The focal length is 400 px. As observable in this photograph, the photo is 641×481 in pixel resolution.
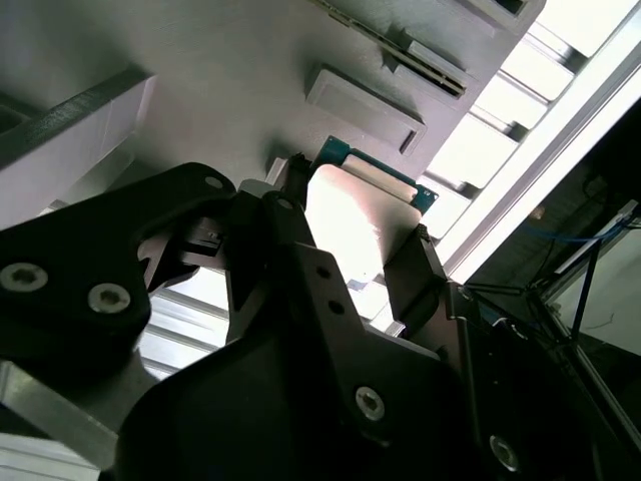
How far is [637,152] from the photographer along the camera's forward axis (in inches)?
35.94

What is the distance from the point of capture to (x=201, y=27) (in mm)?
173

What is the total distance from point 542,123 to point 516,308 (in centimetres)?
124.2

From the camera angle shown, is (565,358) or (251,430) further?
(565,358)

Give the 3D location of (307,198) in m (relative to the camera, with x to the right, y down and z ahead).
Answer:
(-0.004, -0.014, 0.144)

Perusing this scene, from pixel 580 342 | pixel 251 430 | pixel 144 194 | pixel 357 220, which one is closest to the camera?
pixel 251 430

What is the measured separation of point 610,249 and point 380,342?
1.29 m

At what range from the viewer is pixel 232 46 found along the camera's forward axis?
178 millimetres

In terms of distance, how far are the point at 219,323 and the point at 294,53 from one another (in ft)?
0.57

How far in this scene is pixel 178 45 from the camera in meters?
0.18

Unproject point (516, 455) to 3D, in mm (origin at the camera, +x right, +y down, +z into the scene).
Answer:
(35, 39, 70)

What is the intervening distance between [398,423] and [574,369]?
3.865ft

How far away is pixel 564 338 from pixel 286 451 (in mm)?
1202

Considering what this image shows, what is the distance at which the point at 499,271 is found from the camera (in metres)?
1.29

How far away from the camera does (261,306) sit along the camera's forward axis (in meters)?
0.09

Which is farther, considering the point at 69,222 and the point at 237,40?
the point at 237,40

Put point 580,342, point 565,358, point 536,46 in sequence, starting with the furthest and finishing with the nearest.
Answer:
point 580,342
point 565,358
point 536,46

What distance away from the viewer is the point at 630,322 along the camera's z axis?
127.6cm

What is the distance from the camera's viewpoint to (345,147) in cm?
14.5

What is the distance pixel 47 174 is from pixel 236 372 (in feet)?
0.33

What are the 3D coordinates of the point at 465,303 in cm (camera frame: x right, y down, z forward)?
(4.4, 2.0, 12.0)

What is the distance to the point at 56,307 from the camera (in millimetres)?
61

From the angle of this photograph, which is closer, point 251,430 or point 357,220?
point 251,430
